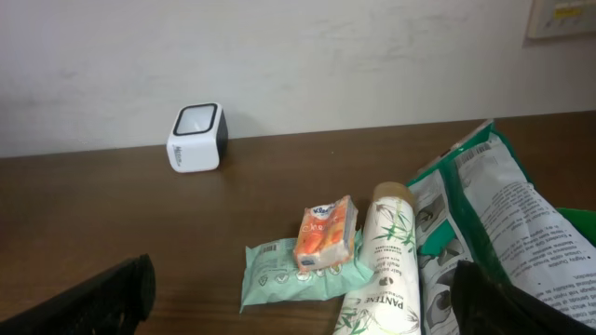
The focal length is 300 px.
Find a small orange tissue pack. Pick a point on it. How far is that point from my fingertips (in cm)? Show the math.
Where the fingertips would meet: at (294, 277), depth ≈ 9.5 cm
Small orange tissue pack: at (323, 250), depth ≈ 25.0 cm
Forward = object depth − fingertip depth = 25.0 − 9.5 = 15.5 cm
Right of the fingertips ≈ 2.4 cm
Down from the fingertips ≈ 3.5 cm
Total distance = √(forward² + right² + down²) = √(15.5² + 2.4² + 3.5²) = 16.1 cm
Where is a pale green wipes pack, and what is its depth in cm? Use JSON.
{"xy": [276, 283], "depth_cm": 26.4}
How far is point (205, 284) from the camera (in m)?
0.314
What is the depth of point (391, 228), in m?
0.284
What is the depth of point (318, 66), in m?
0.558
